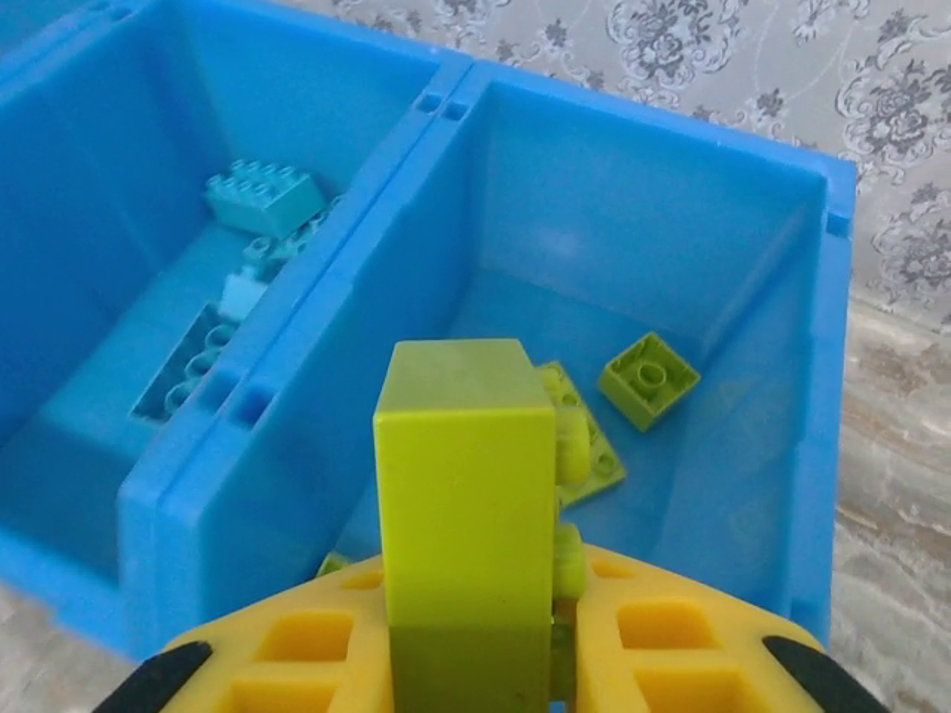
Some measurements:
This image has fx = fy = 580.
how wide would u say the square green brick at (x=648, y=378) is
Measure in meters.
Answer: approximately 0.036 meters
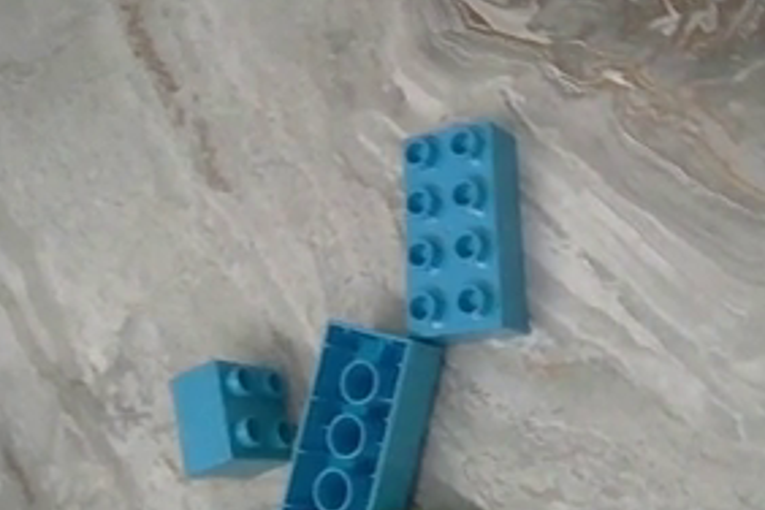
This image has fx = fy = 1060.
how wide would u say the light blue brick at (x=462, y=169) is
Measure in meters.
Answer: approximately 0.035 meters
